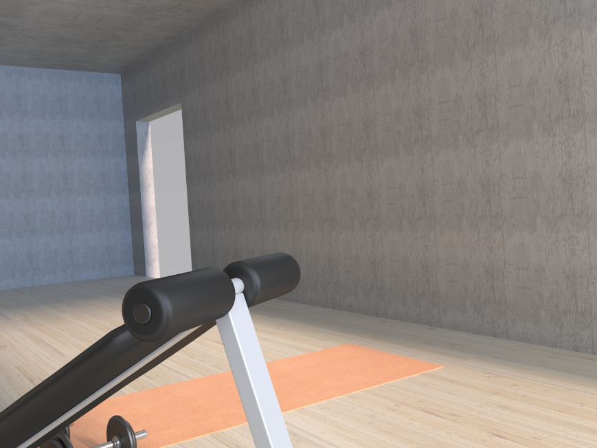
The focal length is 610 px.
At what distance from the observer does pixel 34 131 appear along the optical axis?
769cm

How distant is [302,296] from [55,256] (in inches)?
164

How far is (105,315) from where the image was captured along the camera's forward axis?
512 centimetres

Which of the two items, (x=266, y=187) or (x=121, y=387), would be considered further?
(x=266, y=187)

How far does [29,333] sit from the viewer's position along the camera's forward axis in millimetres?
4467

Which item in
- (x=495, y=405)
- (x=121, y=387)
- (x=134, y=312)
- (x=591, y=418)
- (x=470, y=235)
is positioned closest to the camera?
(x=134, y=312)

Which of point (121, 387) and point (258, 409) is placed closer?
point (258, 409)

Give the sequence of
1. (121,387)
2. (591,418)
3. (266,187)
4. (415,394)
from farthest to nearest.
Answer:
(266,187), (415,394), (591,418), (121,387)

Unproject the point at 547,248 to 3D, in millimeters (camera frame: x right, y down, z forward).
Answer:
(1320, 130, 3258)

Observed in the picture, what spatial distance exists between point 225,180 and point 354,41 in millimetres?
2225

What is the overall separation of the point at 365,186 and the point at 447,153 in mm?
782

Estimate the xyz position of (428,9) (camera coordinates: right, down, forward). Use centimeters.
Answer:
(81, -133, 382)

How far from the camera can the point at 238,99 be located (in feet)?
19.0

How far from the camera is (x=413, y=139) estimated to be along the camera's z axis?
4.00m

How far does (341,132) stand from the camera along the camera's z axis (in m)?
4.59

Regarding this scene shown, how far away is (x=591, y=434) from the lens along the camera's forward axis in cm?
209

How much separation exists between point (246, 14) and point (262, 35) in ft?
1.15

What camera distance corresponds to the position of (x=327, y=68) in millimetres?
4670

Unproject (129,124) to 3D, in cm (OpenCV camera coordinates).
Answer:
(-228, -134, 819)

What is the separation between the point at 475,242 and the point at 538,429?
1.62 m

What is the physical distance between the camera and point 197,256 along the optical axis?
675 centimetres

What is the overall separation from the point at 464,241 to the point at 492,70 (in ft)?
3.29

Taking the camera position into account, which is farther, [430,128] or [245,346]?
[430,128]
